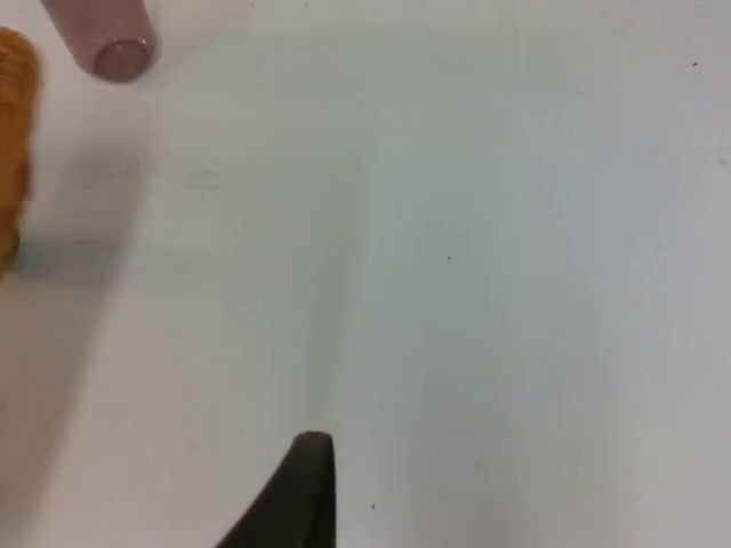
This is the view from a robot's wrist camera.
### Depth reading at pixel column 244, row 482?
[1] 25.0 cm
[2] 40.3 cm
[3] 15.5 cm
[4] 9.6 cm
2

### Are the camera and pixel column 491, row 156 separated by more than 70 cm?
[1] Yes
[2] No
2

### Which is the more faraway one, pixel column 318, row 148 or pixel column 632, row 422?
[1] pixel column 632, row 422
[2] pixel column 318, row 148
2

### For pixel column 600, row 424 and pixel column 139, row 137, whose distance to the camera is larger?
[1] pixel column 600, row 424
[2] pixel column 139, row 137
2

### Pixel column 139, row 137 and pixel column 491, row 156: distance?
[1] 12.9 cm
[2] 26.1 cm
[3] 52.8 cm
2

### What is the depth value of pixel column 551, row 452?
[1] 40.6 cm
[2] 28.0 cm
1

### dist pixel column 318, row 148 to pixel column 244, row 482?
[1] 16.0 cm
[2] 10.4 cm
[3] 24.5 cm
3

